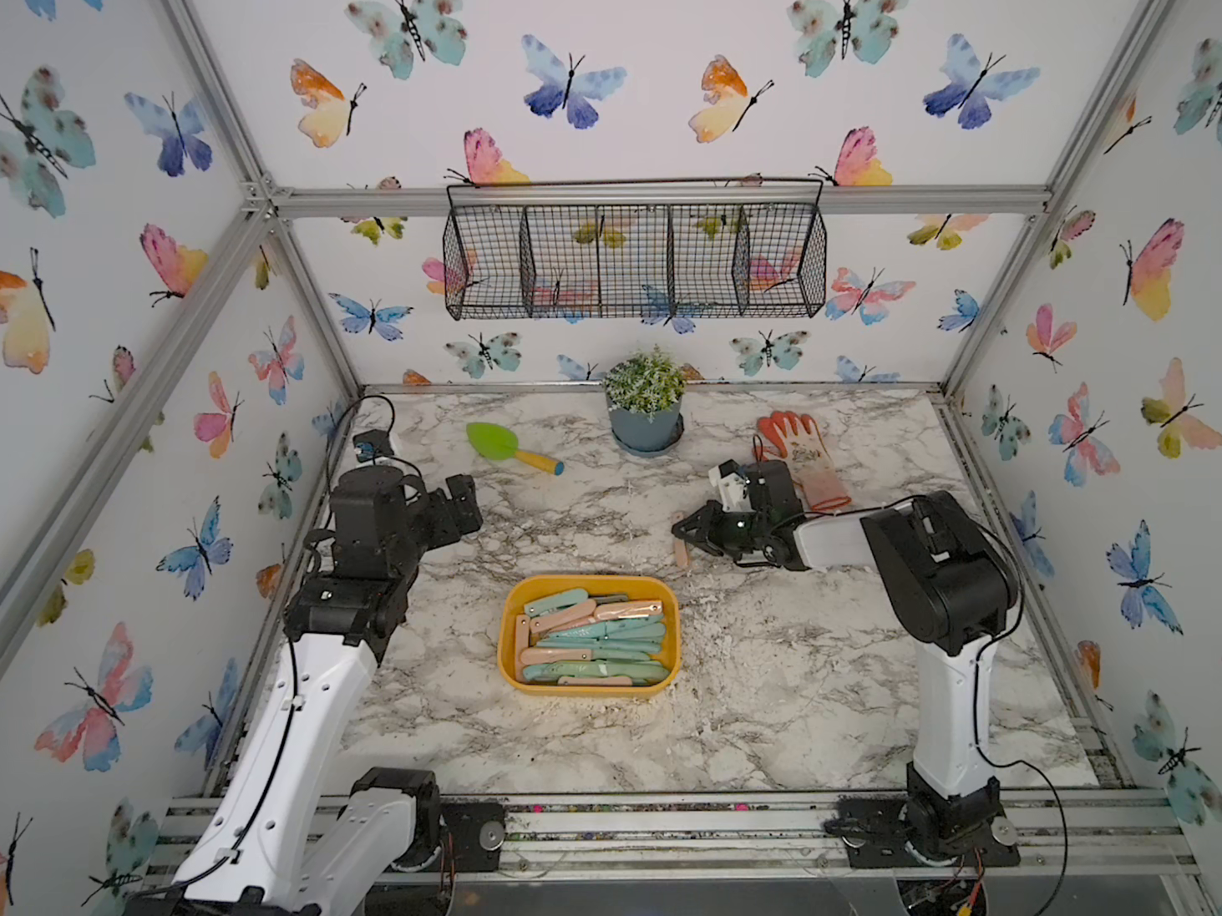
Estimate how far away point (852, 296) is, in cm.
112.9
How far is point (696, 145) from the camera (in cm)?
92.1
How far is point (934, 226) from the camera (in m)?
1.026
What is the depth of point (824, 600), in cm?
95.5
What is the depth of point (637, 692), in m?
0.865
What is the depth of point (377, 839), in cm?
57.4
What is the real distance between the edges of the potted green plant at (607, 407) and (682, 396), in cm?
12.3
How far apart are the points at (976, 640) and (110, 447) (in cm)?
86.0
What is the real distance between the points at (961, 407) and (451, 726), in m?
1.089
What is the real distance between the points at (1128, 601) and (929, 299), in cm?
56.9
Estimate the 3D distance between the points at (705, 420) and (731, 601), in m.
0.368
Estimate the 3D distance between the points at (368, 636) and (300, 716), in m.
0.072
